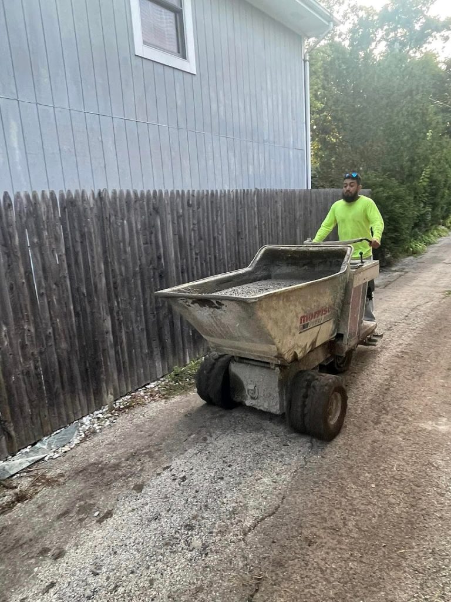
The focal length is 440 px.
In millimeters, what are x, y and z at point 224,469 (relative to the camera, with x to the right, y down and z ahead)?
(-11, 1298, 3361)

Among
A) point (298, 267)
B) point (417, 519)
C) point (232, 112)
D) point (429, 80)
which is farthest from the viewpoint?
point (429, 80)

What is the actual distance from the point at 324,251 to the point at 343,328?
847 mm

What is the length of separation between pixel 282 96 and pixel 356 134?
333 inches

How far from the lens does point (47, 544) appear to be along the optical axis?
108 inches

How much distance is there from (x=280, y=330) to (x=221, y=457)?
1.15 meters

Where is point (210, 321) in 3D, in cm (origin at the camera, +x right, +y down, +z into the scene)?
(-12, 17, 361)

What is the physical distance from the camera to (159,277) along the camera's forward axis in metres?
5.07

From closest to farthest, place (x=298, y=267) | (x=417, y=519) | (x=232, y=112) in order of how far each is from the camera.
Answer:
(x=417, y=519) < (x=298, y=267) < (x=232, y=112)

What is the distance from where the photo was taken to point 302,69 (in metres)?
10.3

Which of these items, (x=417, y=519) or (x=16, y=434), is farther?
(x=16, y=434)

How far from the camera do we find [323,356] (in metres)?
4.32

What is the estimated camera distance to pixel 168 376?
5246 mm

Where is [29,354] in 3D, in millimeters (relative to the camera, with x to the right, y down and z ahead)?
(-1683, 455, 3732)

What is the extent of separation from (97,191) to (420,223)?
534 inches

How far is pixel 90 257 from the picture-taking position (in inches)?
168

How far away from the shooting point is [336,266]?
15.0ft

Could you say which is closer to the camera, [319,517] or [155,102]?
[319,517]

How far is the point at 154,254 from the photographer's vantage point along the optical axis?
196 inches

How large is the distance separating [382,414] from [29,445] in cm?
320

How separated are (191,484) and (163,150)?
198 inches

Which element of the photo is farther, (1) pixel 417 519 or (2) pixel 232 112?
(2) pixel 232 112

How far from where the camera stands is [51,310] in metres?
3.91
